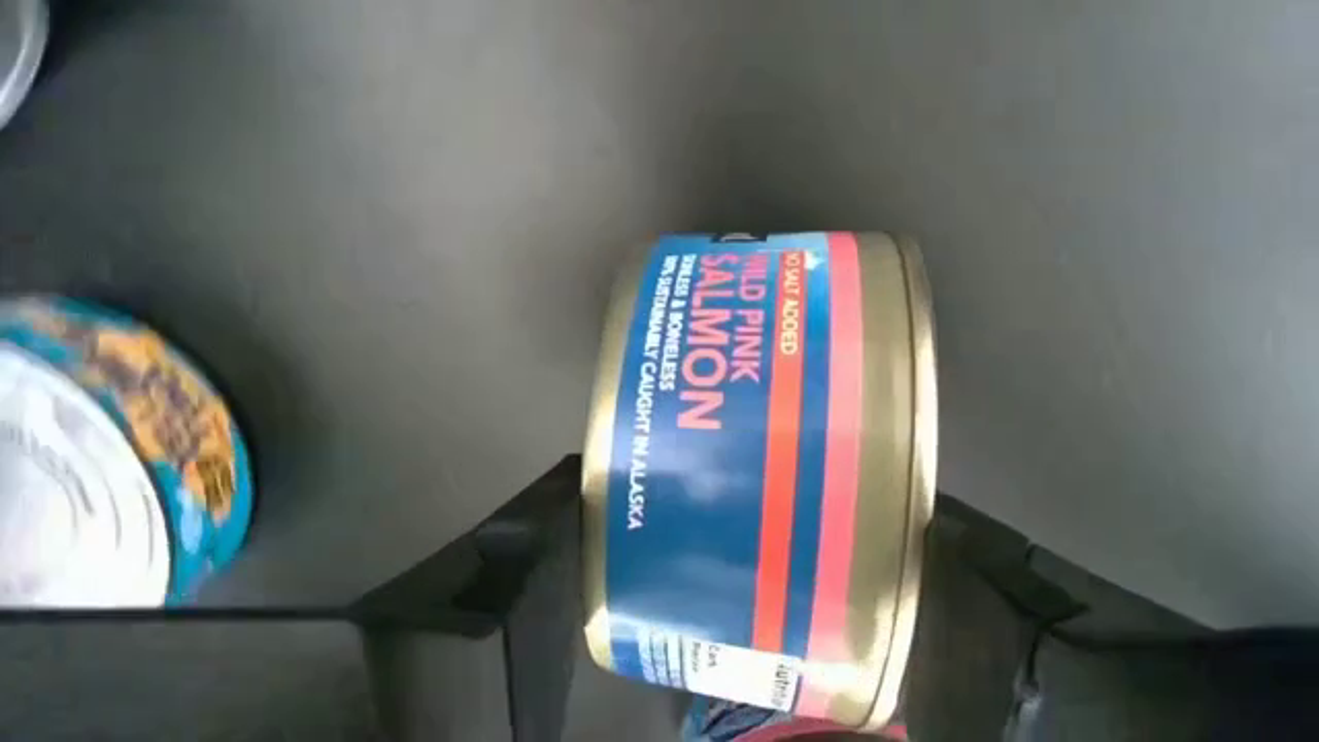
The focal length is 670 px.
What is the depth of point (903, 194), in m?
0.149
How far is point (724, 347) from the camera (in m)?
0.086
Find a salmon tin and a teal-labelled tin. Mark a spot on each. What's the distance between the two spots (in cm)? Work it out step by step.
Salmon tin: at (753, 475), depth ~ 8.1 cm
Teal-labelled tin: at (104, 454), depth ~ 13.8 cm
Gap across the image ~ 12.8 cm
Depth gap = 13.8 - 8.1 = 5.7 cm
Distance = sqrt(gap across the image**2 + depth gap**2) = sqrt(12.8**2 + 5.7**2) = 14.0 cm
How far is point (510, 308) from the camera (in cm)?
15.9
